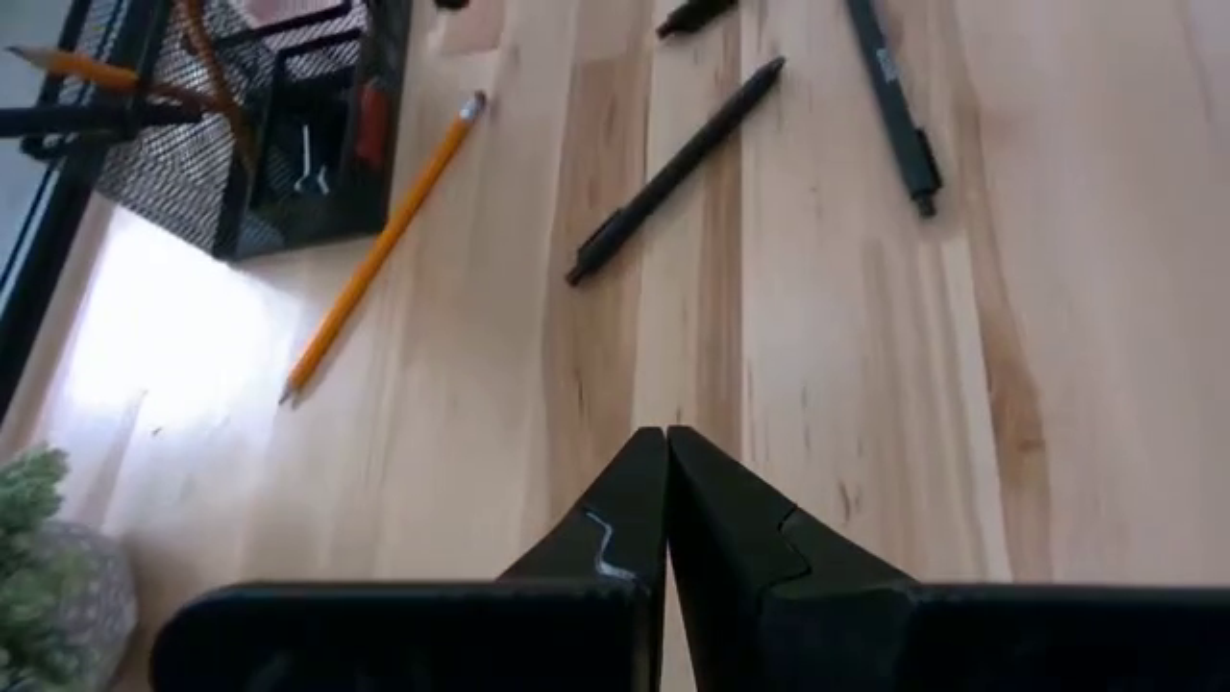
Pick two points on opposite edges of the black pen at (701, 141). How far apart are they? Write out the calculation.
True size ≈ 14.4 cm
Edges: (567, 281), (782, 59)
Apparent size = √((782 − 567)² + (281 − 59)²) = 309 px
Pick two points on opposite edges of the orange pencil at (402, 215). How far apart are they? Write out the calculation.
True size ≈ 18.6 cm
Edges: (283, 400), (481, 93)
Apparent size = √((481 − 283)² + (400 − 93)²) = 365 px
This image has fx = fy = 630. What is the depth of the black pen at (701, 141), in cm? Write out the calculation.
Distance = focal length × true size / apparent size = 630 × 14.4 / 309 = 29.4 cm
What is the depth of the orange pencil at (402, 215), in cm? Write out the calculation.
Distance = focal length × true size / apparent size = 630 × 18.6 / 365 = 32.1 cm
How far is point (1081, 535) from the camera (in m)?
0.202
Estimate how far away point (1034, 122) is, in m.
0.252
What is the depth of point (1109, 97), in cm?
24.8
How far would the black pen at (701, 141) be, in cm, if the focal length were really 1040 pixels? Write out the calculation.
Distance = focal length × true size / apparent size = 1040 × 14.4 / 309 = 48.5 cm
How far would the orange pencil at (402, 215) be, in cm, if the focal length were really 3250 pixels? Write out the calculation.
Distance = focal length × true size / apparent size = 3250 × 18.6 / 365 = 165.6 cm
